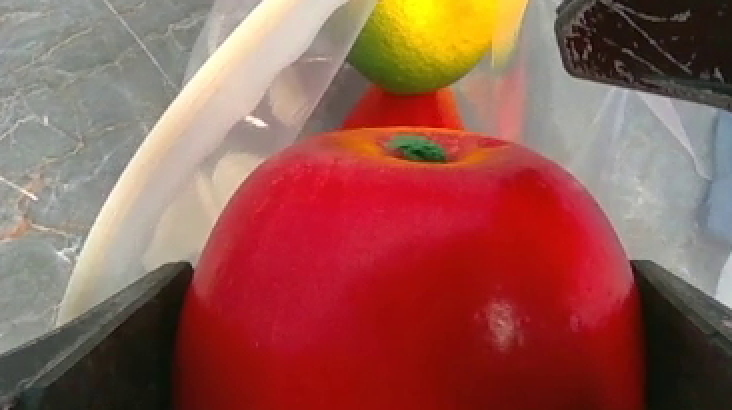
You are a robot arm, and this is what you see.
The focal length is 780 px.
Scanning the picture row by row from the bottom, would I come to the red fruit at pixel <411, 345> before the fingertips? Yes.
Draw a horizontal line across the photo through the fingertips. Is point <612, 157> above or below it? Above.
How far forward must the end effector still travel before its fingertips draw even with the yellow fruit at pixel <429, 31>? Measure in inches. 5.3 in.
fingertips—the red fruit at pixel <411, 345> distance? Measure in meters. 0.051 m.
